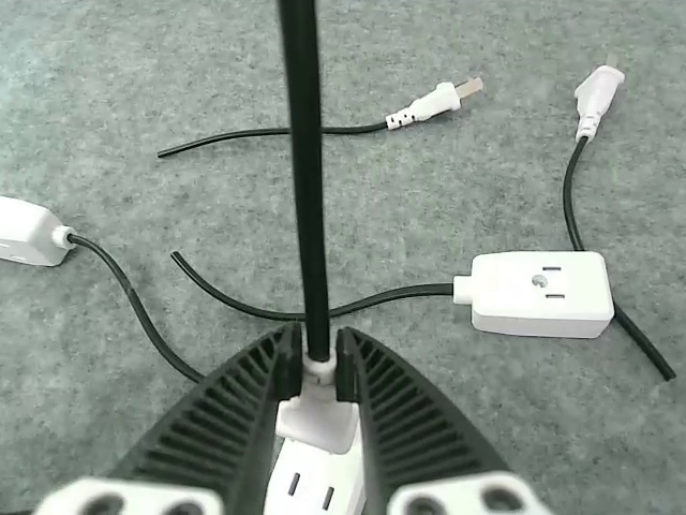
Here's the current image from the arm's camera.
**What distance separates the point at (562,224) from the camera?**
About 22.5 centimeters

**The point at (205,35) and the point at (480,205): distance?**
About 22.4 centimeters

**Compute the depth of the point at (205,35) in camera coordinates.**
About 32.7 centimeters

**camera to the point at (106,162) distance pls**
About 26.9 centimeters

